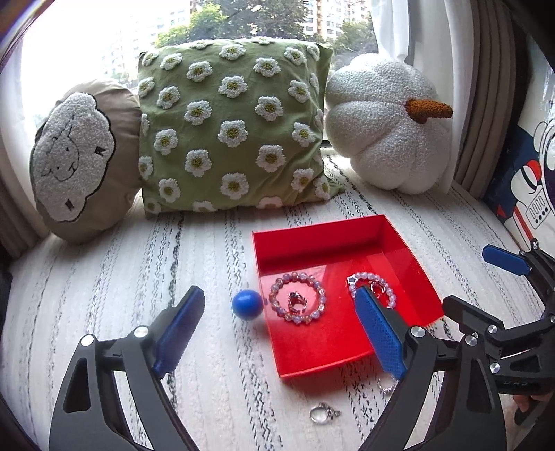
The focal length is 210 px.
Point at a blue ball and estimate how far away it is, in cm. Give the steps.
Position in the image: (247, 304)
Edge pixels: (237, 293), (258, 316)
Apparent size = √((258 − 237)² + (316 − 293)²) = 31 px
Physical size ≈ 3.3 cm
Distance from the camera = focal length × physical size ÷ apparent size = 210 × 3.3 ÷ 31 = 22.4 cm
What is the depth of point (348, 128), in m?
0.37
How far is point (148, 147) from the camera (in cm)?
31.4
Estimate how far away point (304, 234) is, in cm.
28.2
